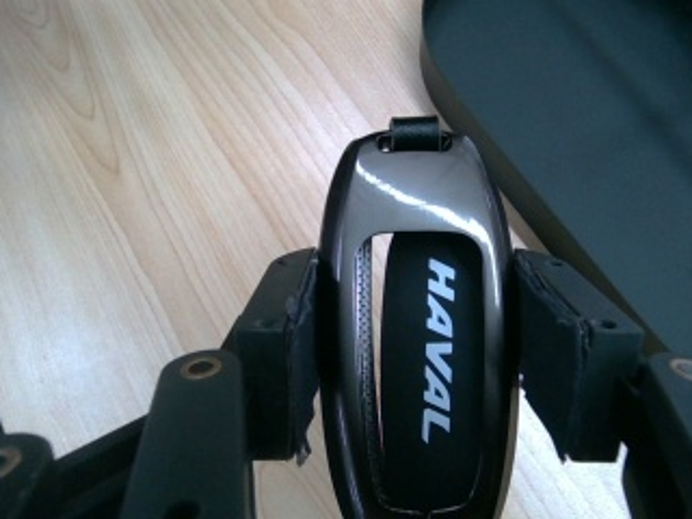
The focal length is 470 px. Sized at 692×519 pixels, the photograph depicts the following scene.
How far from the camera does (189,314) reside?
236 millimetres

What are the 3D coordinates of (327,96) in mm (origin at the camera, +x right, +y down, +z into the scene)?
(-10, -91, 262)

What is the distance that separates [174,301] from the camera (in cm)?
23.9

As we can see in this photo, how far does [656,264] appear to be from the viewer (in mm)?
219

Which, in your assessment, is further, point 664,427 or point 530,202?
point 530,202

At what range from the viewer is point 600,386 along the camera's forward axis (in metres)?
0.065

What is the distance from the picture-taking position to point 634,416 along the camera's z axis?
0.063 metres

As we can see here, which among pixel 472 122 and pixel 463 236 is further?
pixel 472 122

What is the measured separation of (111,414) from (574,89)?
28.8 centimetres

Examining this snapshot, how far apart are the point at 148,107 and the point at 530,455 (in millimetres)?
268

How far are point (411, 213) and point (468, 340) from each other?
0.95 inches

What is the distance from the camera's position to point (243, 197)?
25.0 cm

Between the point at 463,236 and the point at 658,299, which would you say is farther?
the point at 658,299

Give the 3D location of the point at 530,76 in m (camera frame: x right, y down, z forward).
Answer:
(0.103, -0.101, 0.253)

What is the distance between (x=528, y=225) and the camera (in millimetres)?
230

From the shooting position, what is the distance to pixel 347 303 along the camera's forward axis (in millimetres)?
83

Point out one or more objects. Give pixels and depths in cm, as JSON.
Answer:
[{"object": "car key fob", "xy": [416, 325], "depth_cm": 8.1}]
